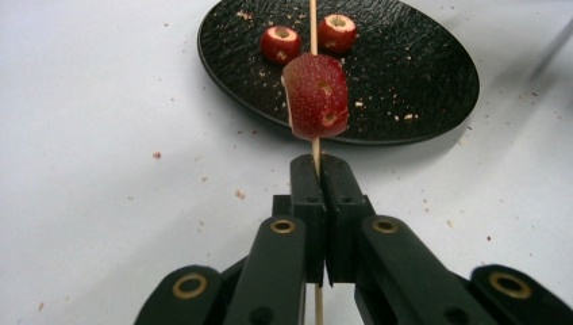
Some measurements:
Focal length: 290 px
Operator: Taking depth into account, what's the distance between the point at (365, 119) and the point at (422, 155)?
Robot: Just about 4.5 cm.
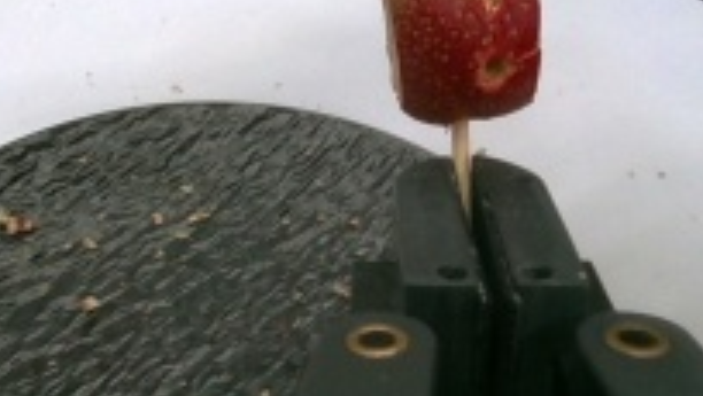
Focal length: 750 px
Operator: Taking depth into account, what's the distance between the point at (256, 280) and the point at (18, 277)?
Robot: Just about 6.6 cm.
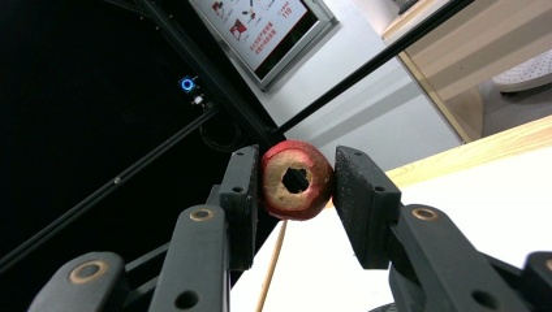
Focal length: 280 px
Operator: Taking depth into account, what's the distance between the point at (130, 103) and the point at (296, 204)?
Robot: Just about 144.4 cm.
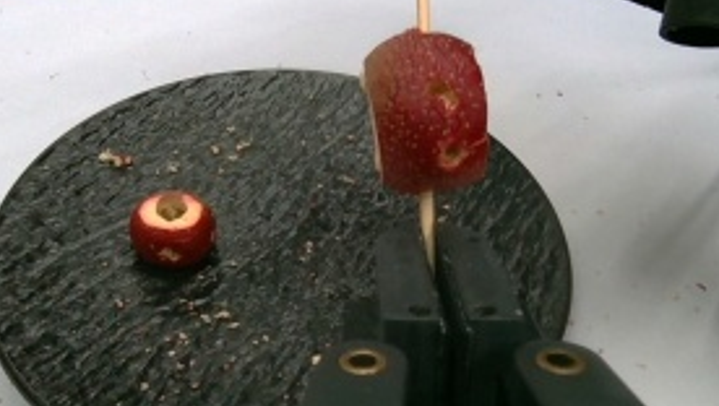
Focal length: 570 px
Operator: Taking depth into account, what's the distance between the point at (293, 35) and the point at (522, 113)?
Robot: Just about 15.4 cm.
